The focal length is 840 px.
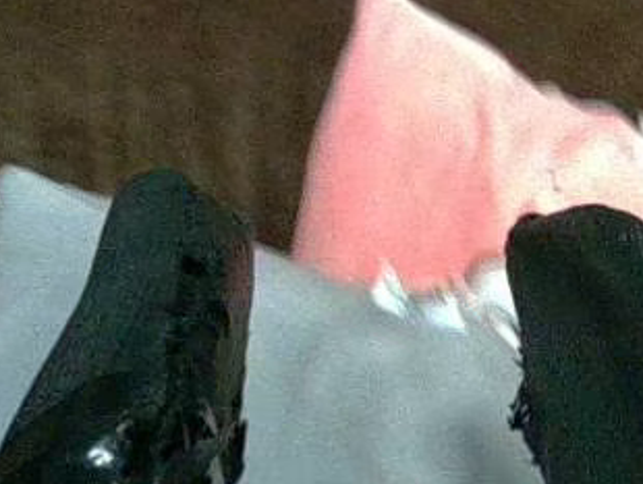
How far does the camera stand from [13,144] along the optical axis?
561 millimetres

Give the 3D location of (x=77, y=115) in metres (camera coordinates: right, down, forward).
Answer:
(-0.160, -0.083, 0.550)

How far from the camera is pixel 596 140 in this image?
14.72 inches

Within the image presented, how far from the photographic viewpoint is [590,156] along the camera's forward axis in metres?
0.370

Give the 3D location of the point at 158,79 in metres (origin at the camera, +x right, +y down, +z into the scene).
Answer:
(-0.104, -0.104, 0.534)

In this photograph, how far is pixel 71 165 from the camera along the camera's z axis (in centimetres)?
55.9

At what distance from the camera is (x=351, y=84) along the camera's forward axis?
42.5cm

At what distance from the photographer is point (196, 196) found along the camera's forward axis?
0.289 feet

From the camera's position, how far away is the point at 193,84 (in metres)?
0.528

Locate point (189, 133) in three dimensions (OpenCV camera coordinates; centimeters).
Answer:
(-8.3, -6.9, 53.6)

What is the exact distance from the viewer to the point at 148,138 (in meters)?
0.544

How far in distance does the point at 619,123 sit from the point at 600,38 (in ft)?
0.287

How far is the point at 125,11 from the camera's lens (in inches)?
21.06

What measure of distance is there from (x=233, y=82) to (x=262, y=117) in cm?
2.9
